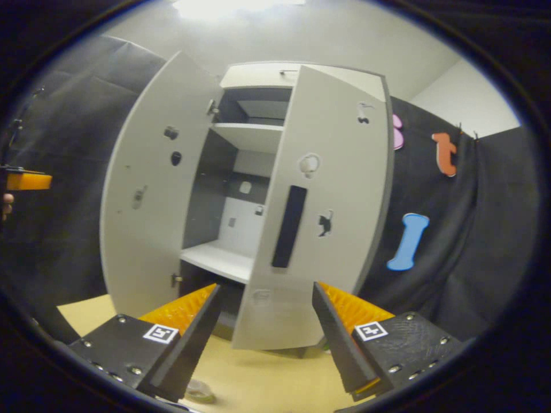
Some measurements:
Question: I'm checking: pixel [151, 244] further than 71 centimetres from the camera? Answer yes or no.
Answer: no

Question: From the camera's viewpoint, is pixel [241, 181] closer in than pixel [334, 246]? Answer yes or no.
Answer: no

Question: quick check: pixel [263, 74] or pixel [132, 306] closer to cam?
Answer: It looks like pixel [132, 306] is nearer.

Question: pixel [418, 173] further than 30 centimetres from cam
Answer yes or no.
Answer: yes

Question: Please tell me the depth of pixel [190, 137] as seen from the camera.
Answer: Around 39.8 centimetres.

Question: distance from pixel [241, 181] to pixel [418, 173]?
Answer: Just about 81.3 centimetres.

